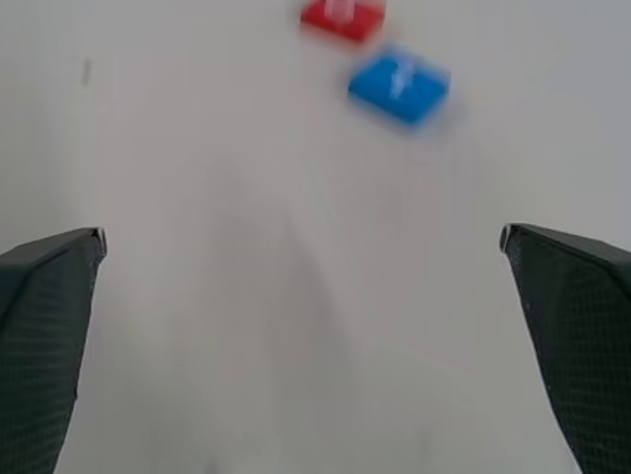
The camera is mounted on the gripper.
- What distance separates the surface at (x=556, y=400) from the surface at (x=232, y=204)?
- 119 millimeters
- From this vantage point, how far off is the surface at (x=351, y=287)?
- 170 millimeters
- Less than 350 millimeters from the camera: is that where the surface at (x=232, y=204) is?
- Yes
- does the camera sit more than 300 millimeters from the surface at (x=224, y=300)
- No
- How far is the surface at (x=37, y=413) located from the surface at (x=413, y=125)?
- 183 millimeters
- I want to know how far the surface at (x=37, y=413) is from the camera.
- 72 millimeters
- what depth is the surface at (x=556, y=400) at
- 90 millimeters
